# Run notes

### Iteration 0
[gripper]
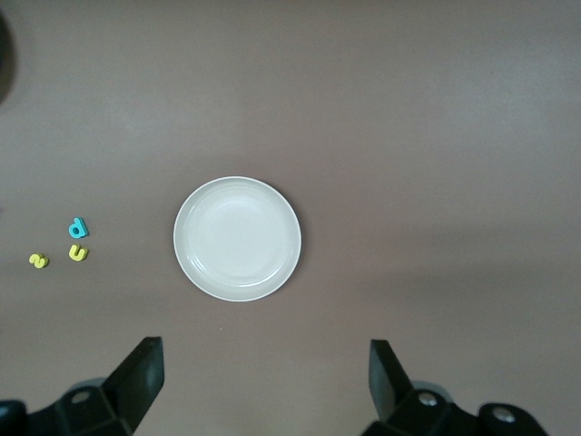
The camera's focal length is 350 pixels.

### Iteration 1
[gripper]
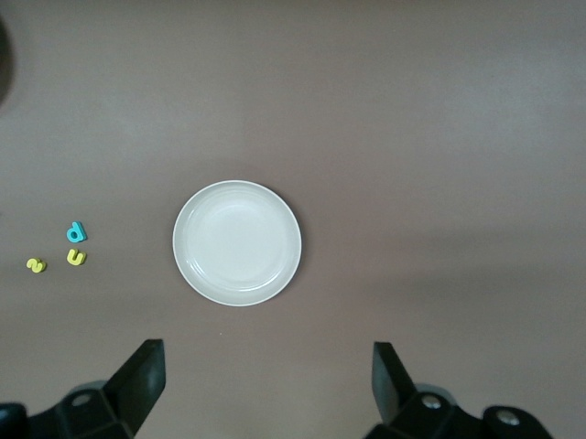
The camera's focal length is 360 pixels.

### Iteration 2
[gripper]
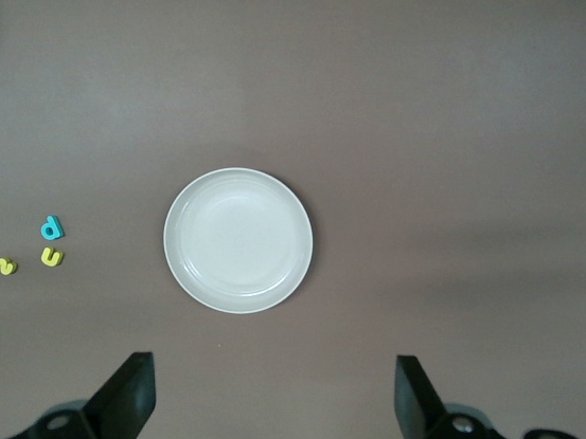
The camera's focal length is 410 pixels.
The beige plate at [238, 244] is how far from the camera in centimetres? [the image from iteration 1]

56.3 centimeters

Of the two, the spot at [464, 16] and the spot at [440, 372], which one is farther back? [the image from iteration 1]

the spot at [440, 372]

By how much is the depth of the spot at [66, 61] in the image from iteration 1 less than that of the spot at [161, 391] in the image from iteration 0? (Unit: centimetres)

8.6 centimeters

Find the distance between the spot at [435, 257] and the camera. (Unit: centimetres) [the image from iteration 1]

56.3 centimeters

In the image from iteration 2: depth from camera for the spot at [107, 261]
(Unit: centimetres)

58.8 centimeters

